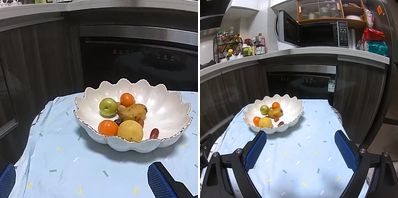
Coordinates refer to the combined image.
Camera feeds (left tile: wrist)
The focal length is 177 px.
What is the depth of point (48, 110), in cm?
51.4
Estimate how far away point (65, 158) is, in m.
0.358
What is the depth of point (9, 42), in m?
0.505
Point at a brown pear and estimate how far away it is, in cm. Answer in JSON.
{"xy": [132, 111], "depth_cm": 42.1}
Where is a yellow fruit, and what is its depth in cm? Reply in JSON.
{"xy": [130, 131], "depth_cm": 33.4}
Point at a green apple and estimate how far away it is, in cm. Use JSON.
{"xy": [108, 107], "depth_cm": 44.7}
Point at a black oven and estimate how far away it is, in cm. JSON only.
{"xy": [147, 63], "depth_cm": 65.6}
